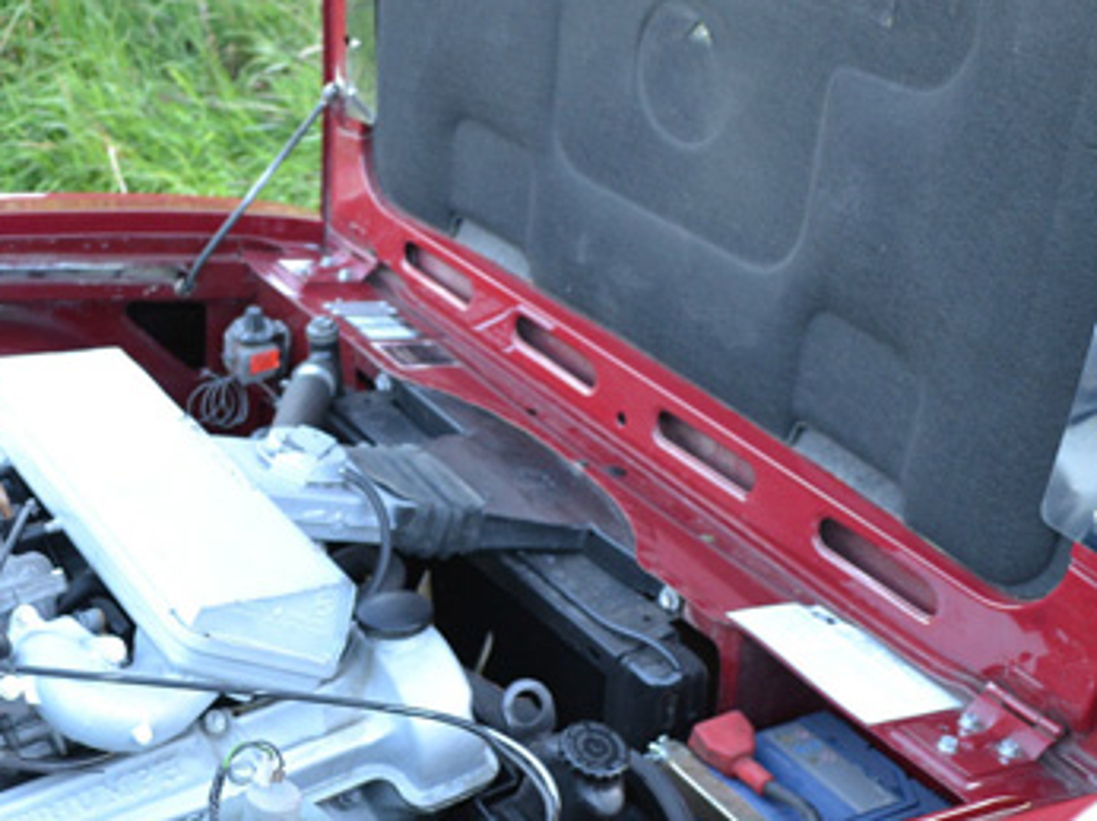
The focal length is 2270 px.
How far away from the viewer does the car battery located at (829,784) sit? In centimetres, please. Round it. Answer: 157
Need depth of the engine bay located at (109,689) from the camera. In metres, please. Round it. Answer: 1.66
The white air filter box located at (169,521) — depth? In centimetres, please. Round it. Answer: 173
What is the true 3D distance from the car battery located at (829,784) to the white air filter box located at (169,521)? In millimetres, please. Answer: 521
